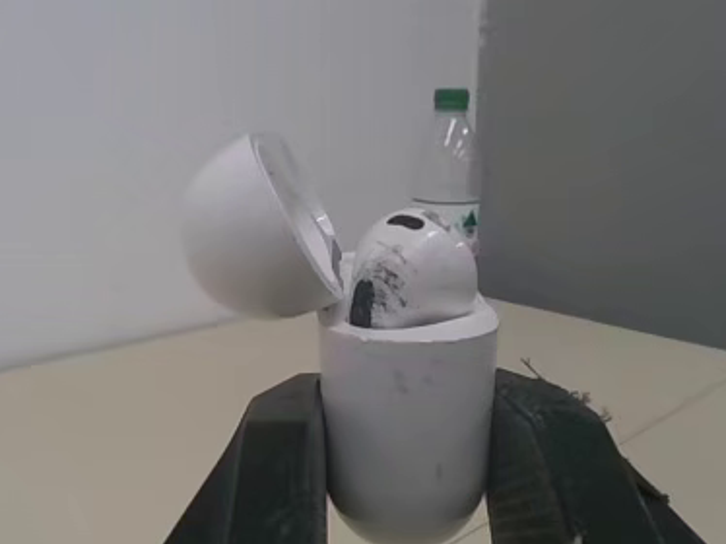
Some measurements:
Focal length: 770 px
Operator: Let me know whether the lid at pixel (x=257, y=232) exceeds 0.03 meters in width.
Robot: Nope
